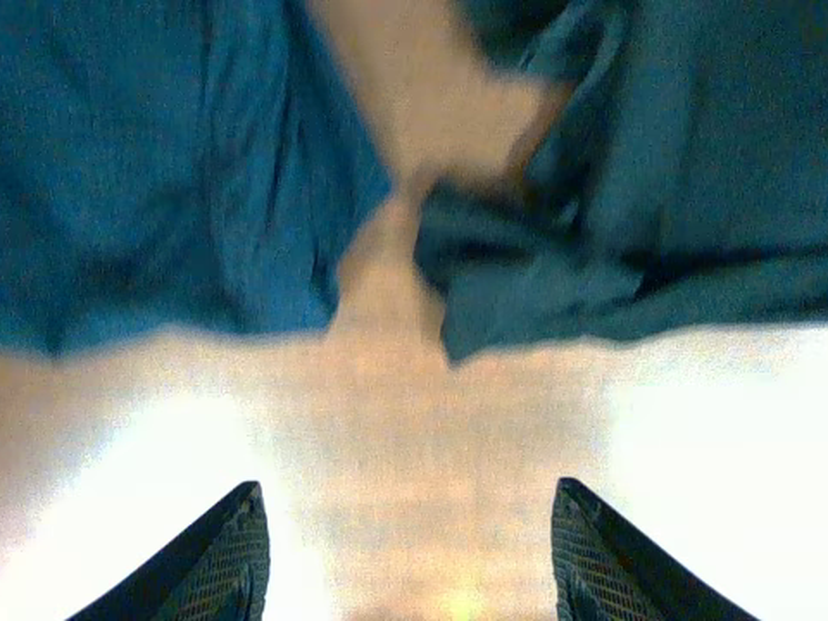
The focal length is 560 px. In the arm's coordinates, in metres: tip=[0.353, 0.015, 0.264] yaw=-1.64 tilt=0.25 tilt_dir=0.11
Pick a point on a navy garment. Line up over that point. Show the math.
Navy garment: at (119, 140)
Going straight down, the gripper lands at: (431, 279)
Error right in the picture ≈ -0.181 m
Error up in the picture ≈ 0.082 m
Picture right, in the arm's axes = (cos(yaw), sin(yaw)) = (cos(-1.64), sin(-1.64)) = (-0.069, -0.998)
Picture up, in the arm's axes = (-sin(yaw), cos(yaw)) = (0.998, -0.069)
Move = error right × picture right + error up × picture up = -0.181 × (-0.069, -0.998) + 0.082 × (0.998, -0.069) = (0.094, 0.175) m
Goal = tip + move = (0.353, 0.015) + (0.094, 0.175) = (0.447, 0.190) m
Distance to move = √(0.094² + 0.175²) = 0.199 m
Lined up before moving (within 0.02 m)? 0.199 ≥ 0.02, so no
